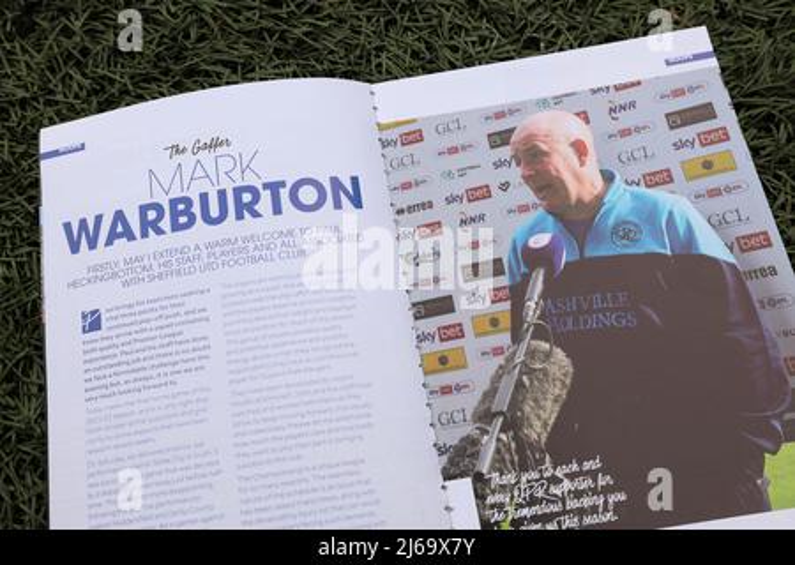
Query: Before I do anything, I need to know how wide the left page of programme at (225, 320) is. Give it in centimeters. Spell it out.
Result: Seventeen centimetres.
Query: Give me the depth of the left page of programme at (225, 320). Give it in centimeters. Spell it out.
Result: Sixty-three centimetres.
